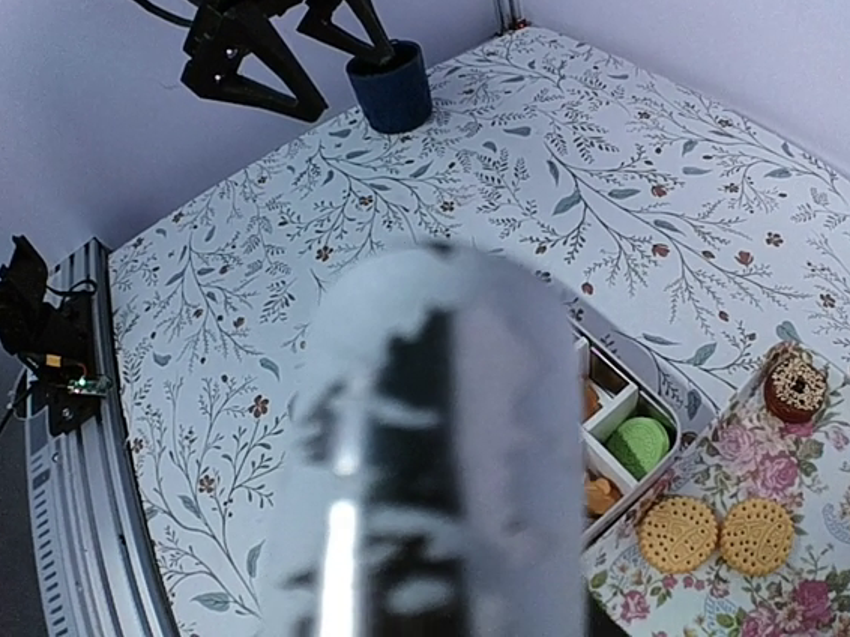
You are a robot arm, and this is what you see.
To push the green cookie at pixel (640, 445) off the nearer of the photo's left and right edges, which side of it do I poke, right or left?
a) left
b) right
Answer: a)
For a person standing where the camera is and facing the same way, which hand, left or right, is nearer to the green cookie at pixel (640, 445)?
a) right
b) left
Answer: a)
